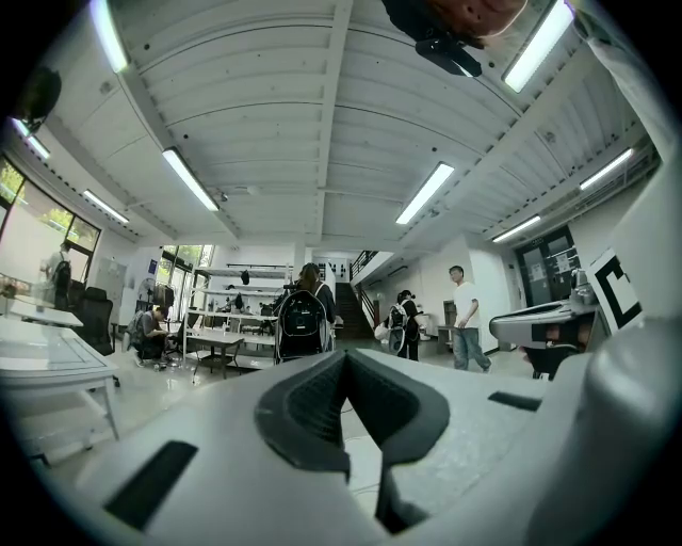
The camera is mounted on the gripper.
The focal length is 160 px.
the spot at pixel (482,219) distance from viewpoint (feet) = 9.6
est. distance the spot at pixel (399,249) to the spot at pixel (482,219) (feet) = 7.1
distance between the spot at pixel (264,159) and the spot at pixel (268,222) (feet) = 5.0
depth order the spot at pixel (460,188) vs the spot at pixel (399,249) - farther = spot at pixel (399,249)
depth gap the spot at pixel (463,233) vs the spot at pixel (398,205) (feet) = 2.8
